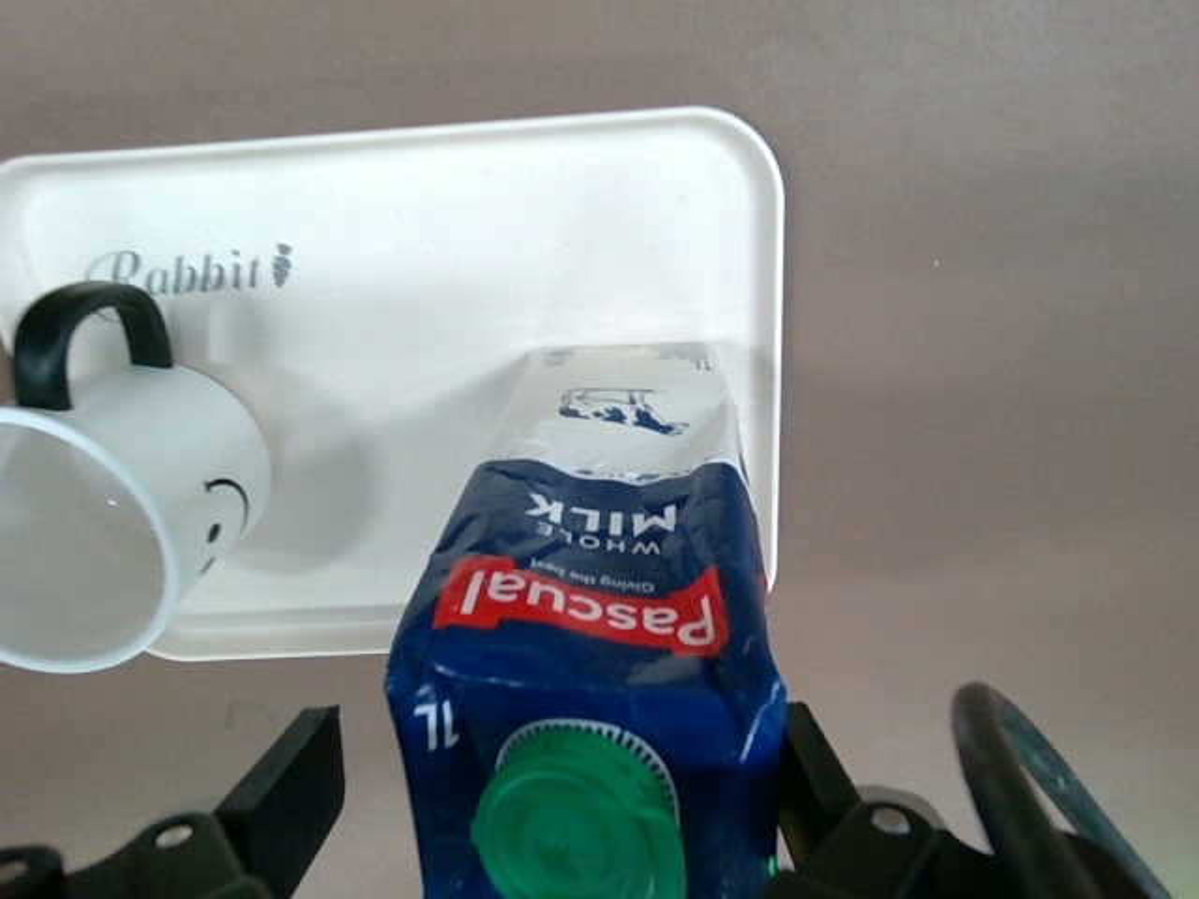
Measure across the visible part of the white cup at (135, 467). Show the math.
Physical span ≈ 12.5 cm
Edges: (135, 289), (135, 654)
Apparent span = 654 - 289 = 365 px
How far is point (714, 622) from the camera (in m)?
0.130
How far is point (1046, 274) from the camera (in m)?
0.286
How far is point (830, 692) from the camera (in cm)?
36.0
